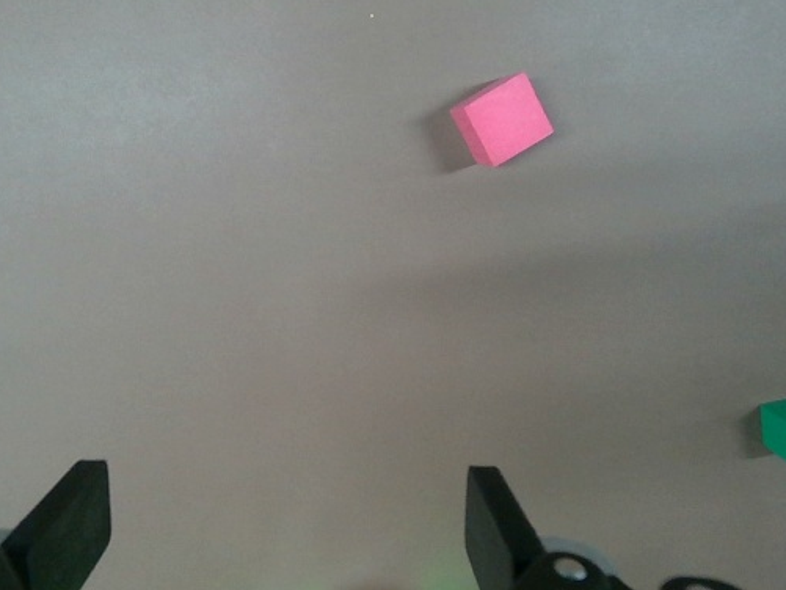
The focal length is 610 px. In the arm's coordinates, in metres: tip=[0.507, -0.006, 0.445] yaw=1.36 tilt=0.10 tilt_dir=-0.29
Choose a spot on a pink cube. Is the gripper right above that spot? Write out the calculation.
Pink cube: at (501, 121)
Going straight down, the gripper lands at: (319, 249)
Gap right in the image ≈ 0.160 m
Gap up in the image ≈ 0.117 m
Image right, in the arm's axes = (cos(yaw), sin(yaw)) = (cos(1.36), sin(1.36)) = (0.209, 0.978)
Image up, in the arm's axes = (-sin(yaw), cos(yaw)) = (-0.978, 0.209)
Move = gap right × image right + gap up × image up = 0.160 × (0.209, 0.978) + 0.117 × (-0.978, 0.209) = (-0.081, 0.181) m
New position = tip + move = (0.507, -0.006) + (-0.081, 0.181) = (0.426, 0.175) m
Length of the move = √((-0.081)² + 0.181²) = 0.198 m
Lined up (within 0.02 m)? 0.198 ≥ 0.02, so no
